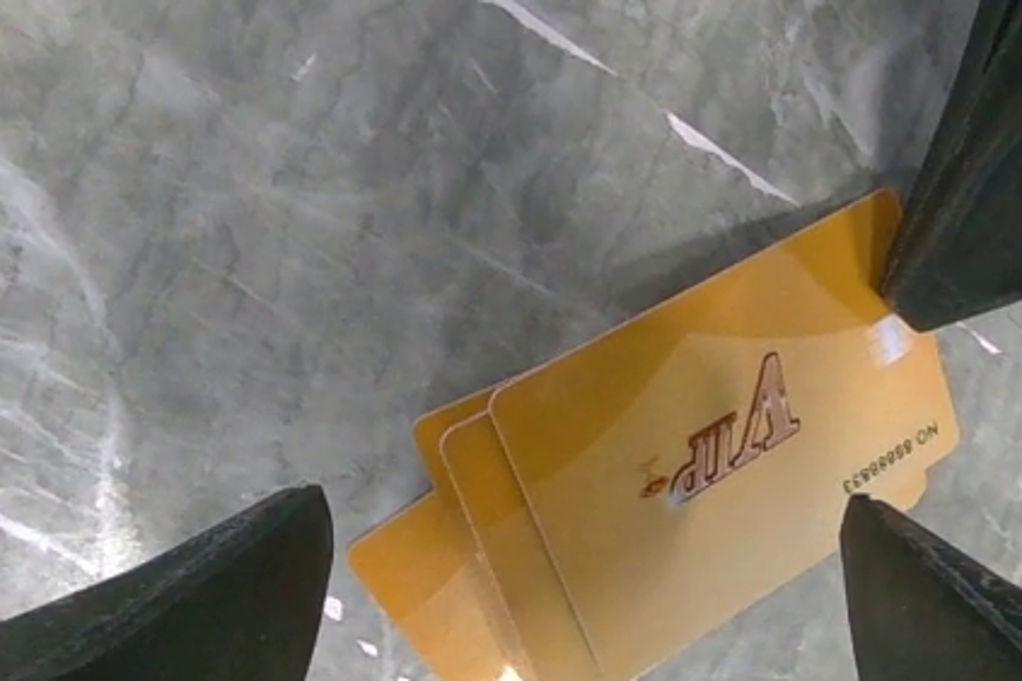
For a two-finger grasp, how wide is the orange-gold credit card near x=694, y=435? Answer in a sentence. Side to side, the width of the orange-gold credit card near x=694, y=435 is about 8.1cm.
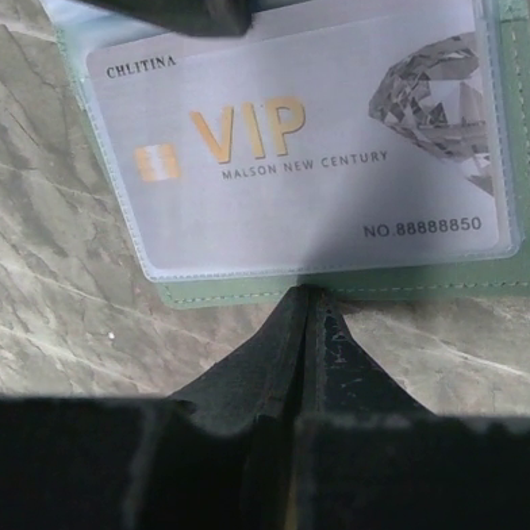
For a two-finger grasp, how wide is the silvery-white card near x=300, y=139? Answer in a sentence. Side to side, the width of the silvery-white card near x=300, y=139 is about 5.8cm.
